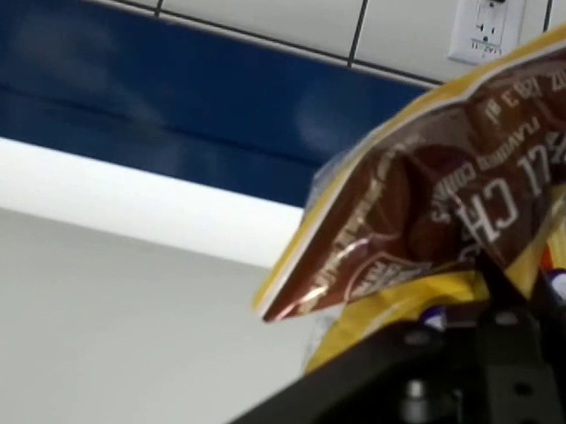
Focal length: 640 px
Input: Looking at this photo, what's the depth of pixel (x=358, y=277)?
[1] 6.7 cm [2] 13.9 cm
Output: 2
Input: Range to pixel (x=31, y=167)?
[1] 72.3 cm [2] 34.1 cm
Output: 2
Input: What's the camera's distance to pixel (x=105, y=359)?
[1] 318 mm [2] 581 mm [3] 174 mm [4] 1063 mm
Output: 2
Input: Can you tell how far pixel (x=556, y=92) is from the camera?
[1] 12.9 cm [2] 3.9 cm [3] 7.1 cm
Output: 1
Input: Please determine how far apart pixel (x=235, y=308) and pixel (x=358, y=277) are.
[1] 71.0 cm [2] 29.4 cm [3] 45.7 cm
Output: 3
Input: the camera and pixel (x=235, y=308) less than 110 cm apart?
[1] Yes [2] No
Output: 1
